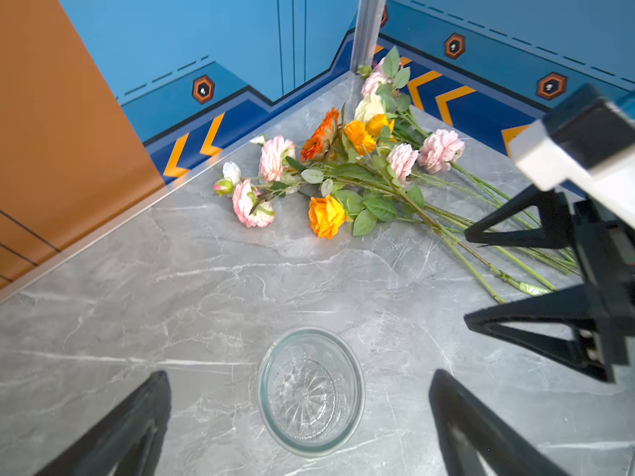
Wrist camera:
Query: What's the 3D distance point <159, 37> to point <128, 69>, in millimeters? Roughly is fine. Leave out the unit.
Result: 62
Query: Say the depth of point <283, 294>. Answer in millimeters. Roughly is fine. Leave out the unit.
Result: 400
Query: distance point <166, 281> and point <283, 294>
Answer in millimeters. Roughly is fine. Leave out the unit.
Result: 180
